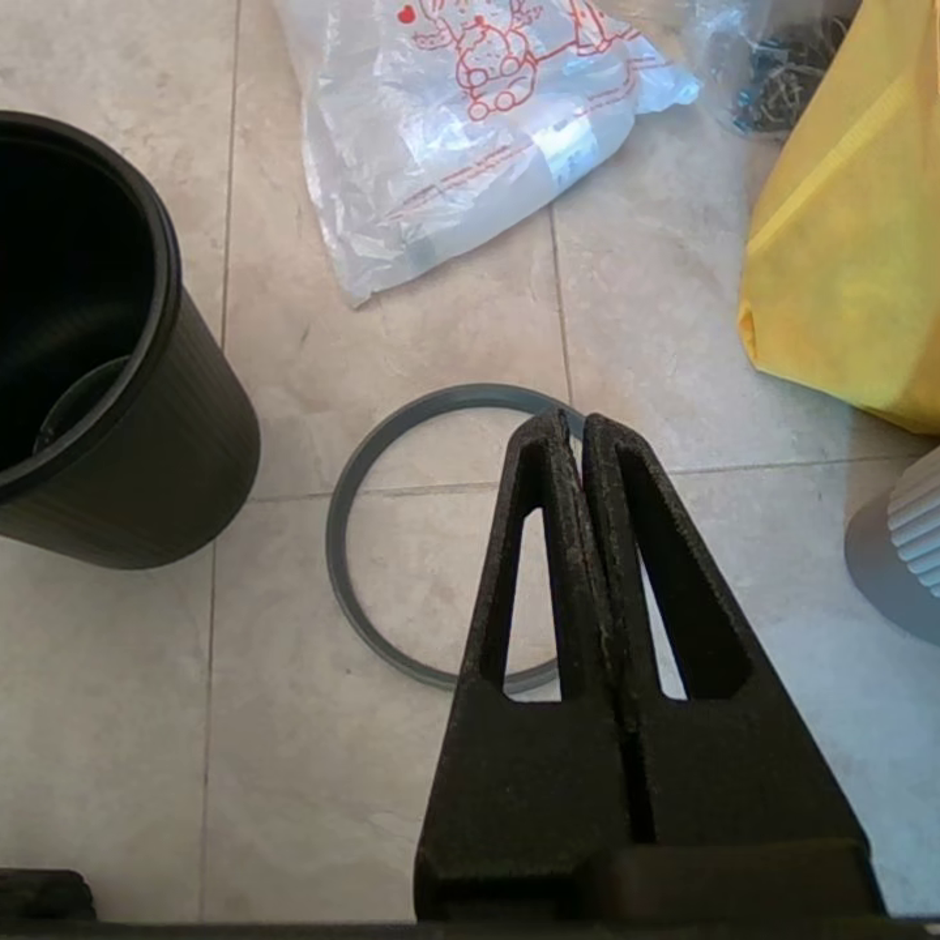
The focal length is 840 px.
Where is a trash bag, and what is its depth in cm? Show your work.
Location: (477, 99)
Endpoints: (304, 154), (697, 85)
Apparent span = sqrt((697 - 304)^2 + (154 - 85)^2) = 399 px
True span ≈ 36.2 cm
Distance from the camera = focal length * true span / apparent span = 840 * 36.2 / 399 = 76.2 cm
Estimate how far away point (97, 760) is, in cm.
64.4
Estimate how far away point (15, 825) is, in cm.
63.3
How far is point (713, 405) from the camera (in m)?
0.723
